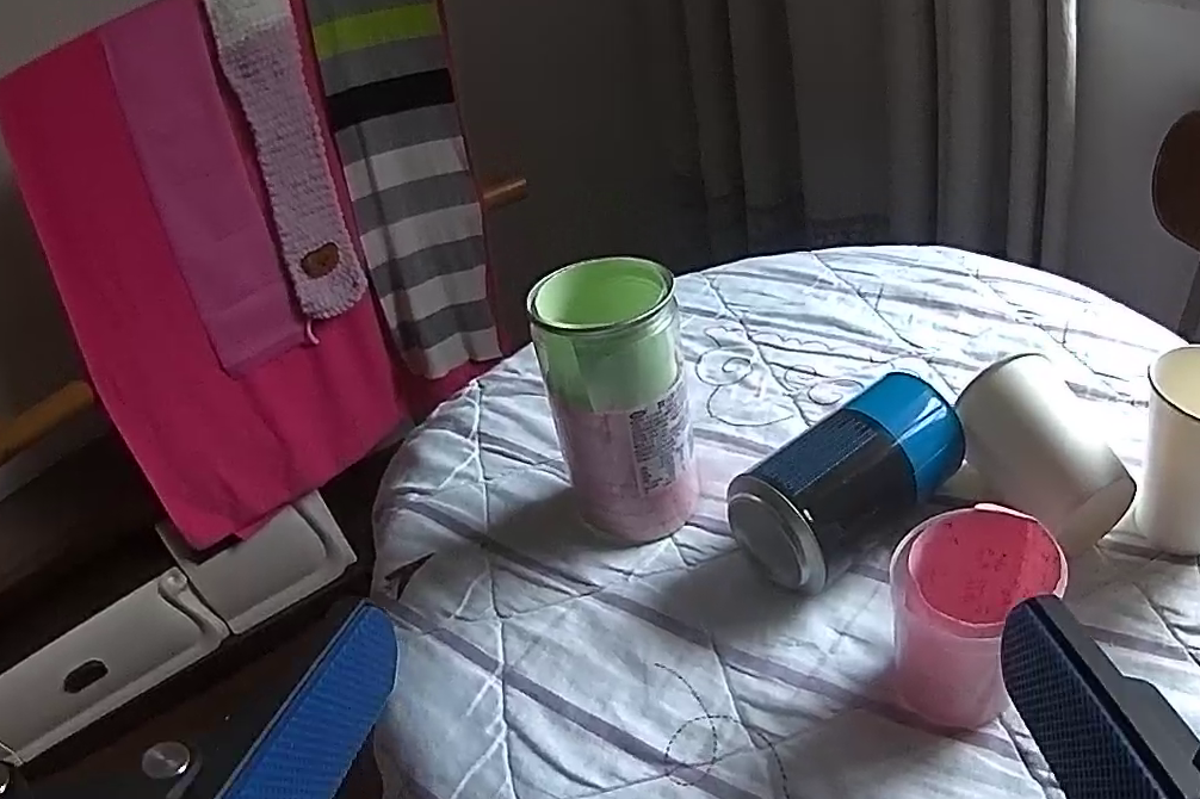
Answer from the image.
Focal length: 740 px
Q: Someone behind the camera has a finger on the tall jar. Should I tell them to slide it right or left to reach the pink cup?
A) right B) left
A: A
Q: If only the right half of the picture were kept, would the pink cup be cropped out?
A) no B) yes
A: A
